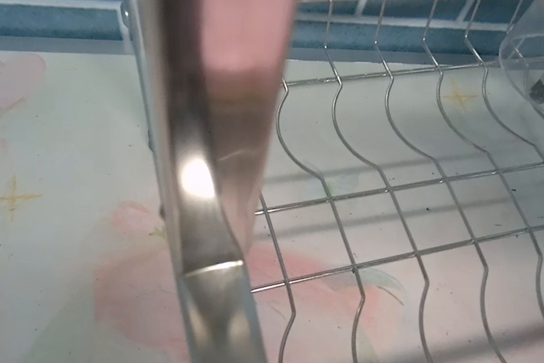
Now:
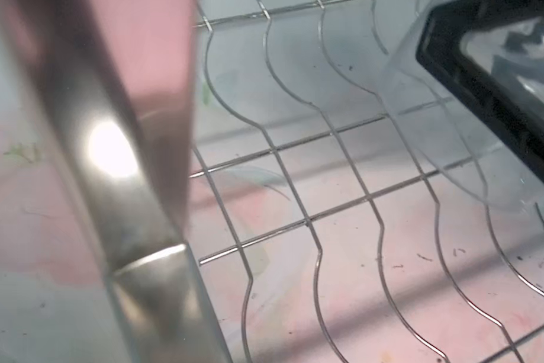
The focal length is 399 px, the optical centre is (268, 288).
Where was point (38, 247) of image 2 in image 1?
[168, 325]
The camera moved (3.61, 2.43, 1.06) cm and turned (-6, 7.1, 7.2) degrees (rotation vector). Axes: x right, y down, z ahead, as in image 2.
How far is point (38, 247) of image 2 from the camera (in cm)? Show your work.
Match in image 1: (168, 325)
Lens distortion: small
Corrected for the turn = (168, 325) rotated by (6, -7.1, -7.2) degrees = (117, 300)
Shift in x = 117 - 38 = 79 px
Pixels from centre = 117 - 268 = -151 px
Depth = (focal length * move right - pixels from centre * move ahead) / shift = (399 * 3.61 - (-151) * 1.06) / 79 = (1440.39 - (-160.06)) / 79 = 1600.45 / 79 = 20.3 cm
